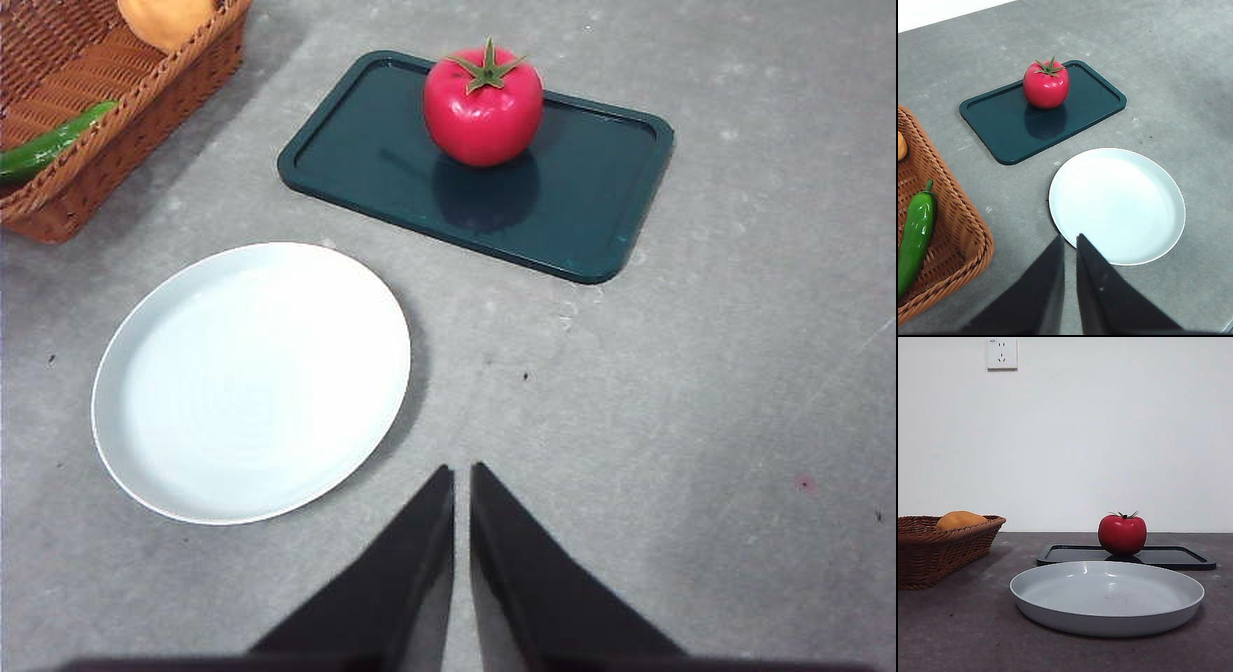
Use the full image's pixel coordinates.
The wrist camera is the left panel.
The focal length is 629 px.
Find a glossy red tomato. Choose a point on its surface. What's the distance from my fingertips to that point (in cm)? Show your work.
Where the fingertips would meet: pixel (463, 485), depth ≈ 12.3 cm
Glossy red tomato: pixel (483, 107), depth ≈ 41.1 cm
Forward = object depth − fingertip depth = 41.1 − 12.3 = 28.8 cm
Right of the fingertips ≈ 1.5 cm
Down from the fingertips ≈ -17.7 cm
Total distance = √(forward² + right² + down²) = √(28.8² + 1.5² + (-17.7)²) = 33.8 cm
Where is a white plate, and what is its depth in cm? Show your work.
Location: (253, 380)
Opposite edges: (112, 475), (389, 290)
Span in pixels = √((389 − 112)² + (475 − 290)²) = 333 px
True span ≈ 18.3 cm
Distance = focal length × true span ÷ span in pixels = 629 × 18.3 ÷ 333 = 34.6 cm
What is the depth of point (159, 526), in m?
0.341
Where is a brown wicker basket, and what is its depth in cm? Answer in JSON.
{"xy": [98, 84], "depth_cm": 53.0}
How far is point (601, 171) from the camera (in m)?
0.455
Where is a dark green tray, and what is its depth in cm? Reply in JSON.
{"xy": [588, 183], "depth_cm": 44.9}
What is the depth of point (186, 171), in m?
0.482
